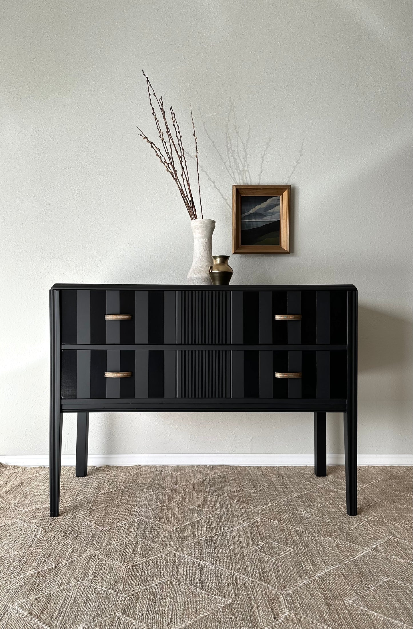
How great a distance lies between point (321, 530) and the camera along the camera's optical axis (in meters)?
1.42

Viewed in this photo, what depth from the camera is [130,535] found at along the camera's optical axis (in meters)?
1.38

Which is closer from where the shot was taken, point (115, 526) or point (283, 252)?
point (115, 526)

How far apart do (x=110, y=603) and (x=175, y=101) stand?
6.61ft

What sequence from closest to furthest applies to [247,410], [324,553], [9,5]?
[324,553]
[247,410]
[9,5]

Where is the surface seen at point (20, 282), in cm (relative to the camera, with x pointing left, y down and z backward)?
(91, -15, -203)

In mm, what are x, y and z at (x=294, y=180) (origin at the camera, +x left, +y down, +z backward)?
(-428, -653, -2016)

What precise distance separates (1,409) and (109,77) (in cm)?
170

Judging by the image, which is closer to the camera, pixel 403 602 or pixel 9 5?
pixel 403 602

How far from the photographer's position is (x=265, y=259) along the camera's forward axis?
2.03m

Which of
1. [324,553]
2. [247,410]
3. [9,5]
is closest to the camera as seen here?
[324,553]

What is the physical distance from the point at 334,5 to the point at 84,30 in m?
1.20

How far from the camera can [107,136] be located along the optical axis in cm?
201

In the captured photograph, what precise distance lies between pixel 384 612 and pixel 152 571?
614mm

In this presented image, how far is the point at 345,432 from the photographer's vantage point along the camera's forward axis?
157cm

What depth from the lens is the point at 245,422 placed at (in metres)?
2.04

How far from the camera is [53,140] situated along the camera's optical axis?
2010 millimetres

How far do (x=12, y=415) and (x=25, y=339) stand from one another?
377 mm

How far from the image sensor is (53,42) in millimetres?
2006

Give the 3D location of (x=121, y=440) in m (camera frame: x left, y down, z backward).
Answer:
(0.41, 0.62, -2.03)

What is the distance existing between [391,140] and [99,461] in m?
2.11

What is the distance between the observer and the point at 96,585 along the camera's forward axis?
3.68 ft

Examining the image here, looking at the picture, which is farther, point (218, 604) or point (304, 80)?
point (304, 80)
